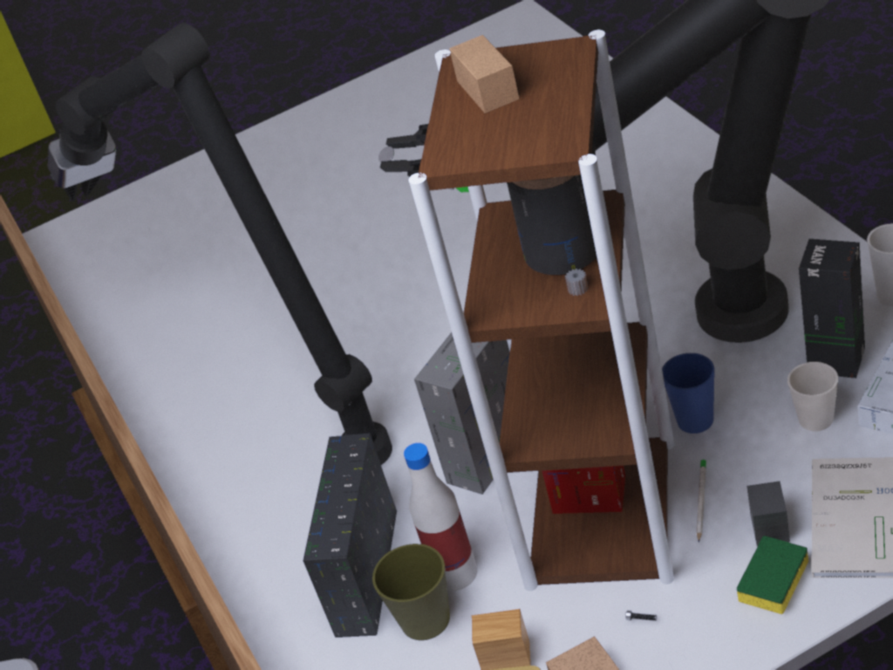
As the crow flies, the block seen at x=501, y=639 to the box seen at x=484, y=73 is 0.68 meters.
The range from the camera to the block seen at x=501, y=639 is 1.88 meters.
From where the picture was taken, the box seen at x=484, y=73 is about 1.63 meters away.
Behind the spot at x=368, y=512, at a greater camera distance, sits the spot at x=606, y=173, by 0.62 meters.
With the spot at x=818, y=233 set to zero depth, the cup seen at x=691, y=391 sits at -0.32 meters.
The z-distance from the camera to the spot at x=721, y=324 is 2.25 meters.
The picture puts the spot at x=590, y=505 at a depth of 2.05 meters.
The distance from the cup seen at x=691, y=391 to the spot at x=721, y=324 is 0.20 meters.
